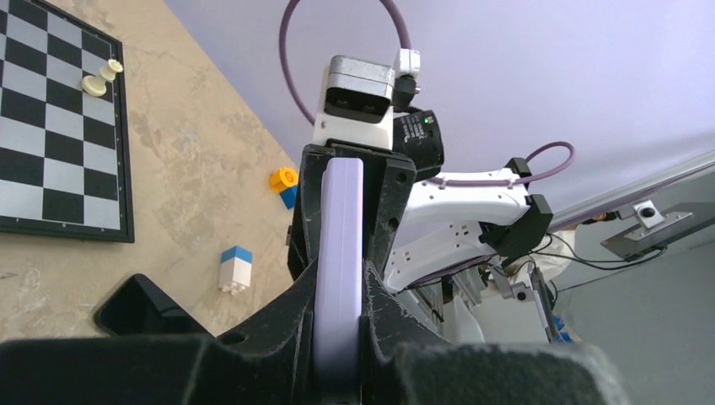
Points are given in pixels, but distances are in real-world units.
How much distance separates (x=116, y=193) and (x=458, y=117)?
2.105 ft

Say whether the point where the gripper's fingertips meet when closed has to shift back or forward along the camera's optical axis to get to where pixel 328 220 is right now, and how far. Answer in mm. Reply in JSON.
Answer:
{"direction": "back", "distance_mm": 44}

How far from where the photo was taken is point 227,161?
644mm

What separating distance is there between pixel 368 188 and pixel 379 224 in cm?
2.9

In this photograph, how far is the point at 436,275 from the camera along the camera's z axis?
62.1 cm

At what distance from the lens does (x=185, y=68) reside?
0.657 metres

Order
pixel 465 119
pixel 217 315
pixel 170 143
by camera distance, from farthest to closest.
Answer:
pixel 465 119, pixel 170 143, pixel 217 315

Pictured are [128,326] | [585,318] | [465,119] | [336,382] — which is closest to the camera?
[336,382]

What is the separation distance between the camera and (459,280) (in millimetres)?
1602

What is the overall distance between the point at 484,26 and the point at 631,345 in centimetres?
272.9

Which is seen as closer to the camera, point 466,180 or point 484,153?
point 466,180

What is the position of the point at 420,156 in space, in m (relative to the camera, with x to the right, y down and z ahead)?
(0.053, -0.045, 0.336)

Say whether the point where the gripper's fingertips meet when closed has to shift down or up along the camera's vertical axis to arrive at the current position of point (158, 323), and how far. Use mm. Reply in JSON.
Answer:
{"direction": "down", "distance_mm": 110}

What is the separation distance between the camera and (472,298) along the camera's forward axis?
5.325ft

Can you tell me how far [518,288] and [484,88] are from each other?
1.784ft

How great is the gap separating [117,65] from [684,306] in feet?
10.897

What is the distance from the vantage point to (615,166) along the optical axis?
0.797 m

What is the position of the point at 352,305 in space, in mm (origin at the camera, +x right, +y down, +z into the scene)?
(-3, 26, 93)

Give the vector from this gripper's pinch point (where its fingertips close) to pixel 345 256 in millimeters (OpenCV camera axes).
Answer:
(3, -11, -49)

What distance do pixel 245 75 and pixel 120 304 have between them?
547 millimetres

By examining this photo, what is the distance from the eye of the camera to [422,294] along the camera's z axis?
1.176m

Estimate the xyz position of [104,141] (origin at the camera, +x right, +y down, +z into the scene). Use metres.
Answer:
(-0.314, -0.078, 0.434)

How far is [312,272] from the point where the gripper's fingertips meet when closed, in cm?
3.0

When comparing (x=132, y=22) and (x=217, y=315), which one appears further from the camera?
(x=132, y=22)

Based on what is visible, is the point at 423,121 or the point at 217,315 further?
the point at 217,315

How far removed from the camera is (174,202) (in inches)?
20.13

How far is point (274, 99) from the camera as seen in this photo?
2.621ft
